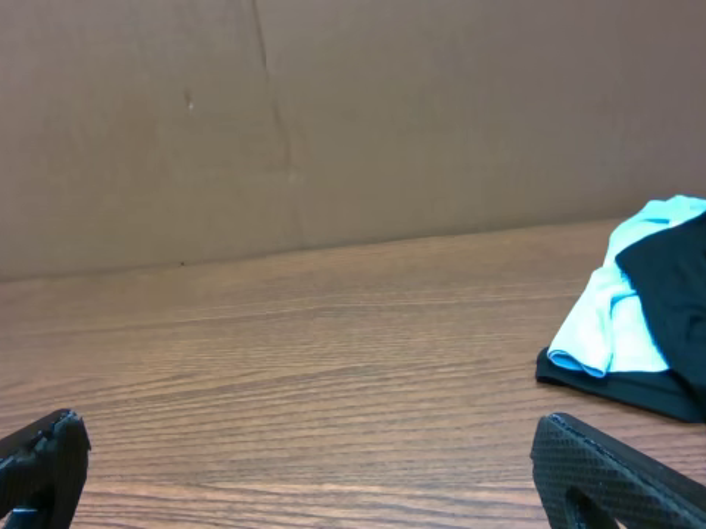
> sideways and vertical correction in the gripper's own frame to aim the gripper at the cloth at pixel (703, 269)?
Shift 31.8 cm right and 9.3 cm down.
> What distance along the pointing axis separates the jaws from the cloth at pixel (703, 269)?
Roughly 27.7 cm.
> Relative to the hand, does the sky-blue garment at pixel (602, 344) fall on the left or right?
Pretty sure it's right.
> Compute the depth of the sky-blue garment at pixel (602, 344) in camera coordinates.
34.1 cm, roughly.
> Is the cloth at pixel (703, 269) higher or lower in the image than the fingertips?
The cloth at pixel (703, 269) is higher in the image.
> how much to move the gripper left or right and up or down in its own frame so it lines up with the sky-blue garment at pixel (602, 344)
Go 21.0 cm right and 12.4 cm down.
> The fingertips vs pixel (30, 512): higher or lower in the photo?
In the photo, the fingertips appear higher than pixel (30, 512).
